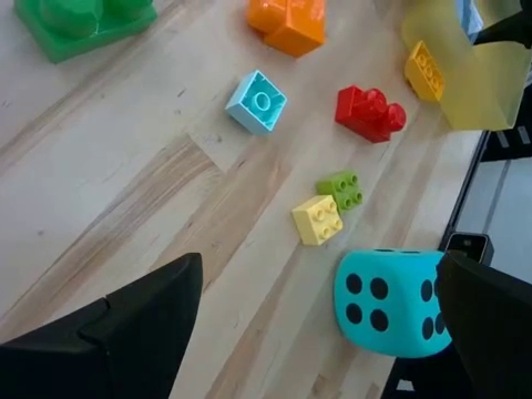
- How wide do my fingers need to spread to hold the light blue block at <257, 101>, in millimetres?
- I'd put it at 37 mm.
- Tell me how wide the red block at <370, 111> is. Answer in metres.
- Around 0.045 m, I'd say.
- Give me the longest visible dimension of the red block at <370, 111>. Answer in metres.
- I'd put the red block at <370, 111> at 0.067 m.
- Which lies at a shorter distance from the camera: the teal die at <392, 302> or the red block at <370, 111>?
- The teal die, it seems.
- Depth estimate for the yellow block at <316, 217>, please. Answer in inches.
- About 11.2 in from the camera.
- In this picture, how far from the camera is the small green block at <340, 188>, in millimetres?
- I'd estimate 303 mm.
